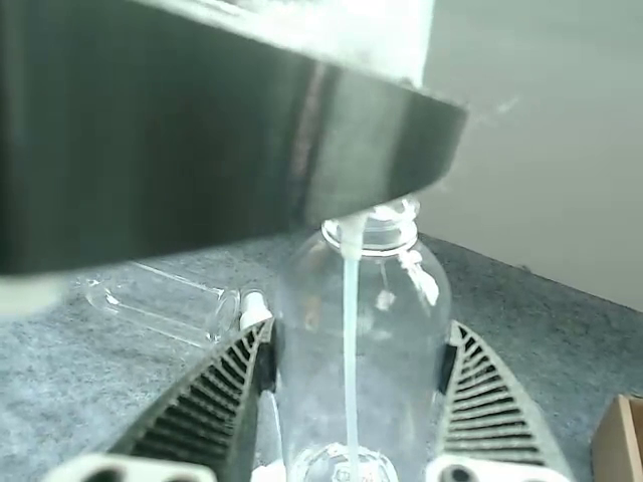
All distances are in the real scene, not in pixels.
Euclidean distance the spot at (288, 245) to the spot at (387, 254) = 32 cm.
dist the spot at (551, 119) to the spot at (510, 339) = 19 cm.
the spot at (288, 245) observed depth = 41 cm.
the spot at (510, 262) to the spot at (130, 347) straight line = 35 cm.
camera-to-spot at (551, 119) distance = 39 cm.
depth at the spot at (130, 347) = 28 cm.
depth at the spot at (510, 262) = 45 cm.
